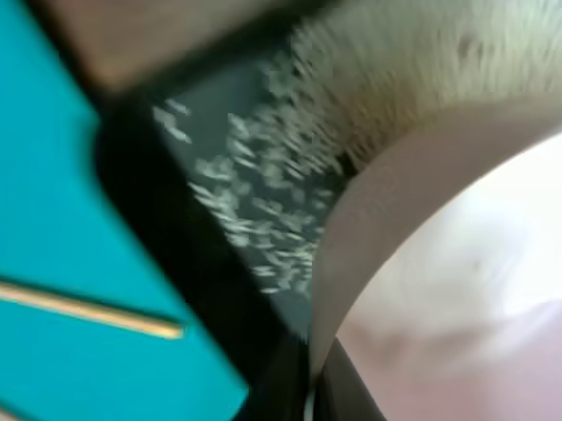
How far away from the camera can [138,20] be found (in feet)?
0.504

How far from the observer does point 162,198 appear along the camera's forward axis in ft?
0.587

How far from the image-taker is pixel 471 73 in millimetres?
147

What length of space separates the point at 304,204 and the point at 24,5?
12.5 cm

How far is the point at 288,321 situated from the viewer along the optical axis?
20.2 centimetres

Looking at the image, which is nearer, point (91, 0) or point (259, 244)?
point (91, 0)

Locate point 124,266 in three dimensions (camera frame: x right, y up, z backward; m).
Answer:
(-0.070, -0.025, -0.197)

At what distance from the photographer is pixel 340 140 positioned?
6.40 inches

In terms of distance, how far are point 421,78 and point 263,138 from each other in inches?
2.46

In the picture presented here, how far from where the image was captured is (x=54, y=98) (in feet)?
0.547

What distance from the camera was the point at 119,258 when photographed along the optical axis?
7.67 inches

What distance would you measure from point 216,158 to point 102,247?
2.72 inches

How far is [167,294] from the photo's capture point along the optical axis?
201 millimetres

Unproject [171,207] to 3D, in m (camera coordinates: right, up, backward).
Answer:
(-0.045, 0.001, -0.180)

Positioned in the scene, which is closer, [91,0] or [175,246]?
[91,0]

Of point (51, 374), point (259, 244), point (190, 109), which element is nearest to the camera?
point (190, 109)

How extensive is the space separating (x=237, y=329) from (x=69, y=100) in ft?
0.401

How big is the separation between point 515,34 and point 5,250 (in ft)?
0.740

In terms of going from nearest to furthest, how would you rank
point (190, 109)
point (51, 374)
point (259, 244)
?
point (190, 109)
point (259, 244)
point (51, 374)

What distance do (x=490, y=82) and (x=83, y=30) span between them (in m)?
0.148

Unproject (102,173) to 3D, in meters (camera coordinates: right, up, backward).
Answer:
(-0.072, 0.015, -0.178)

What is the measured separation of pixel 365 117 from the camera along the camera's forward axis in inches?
6.21

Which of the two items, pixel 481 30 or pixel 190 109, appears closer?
pixel 481 30
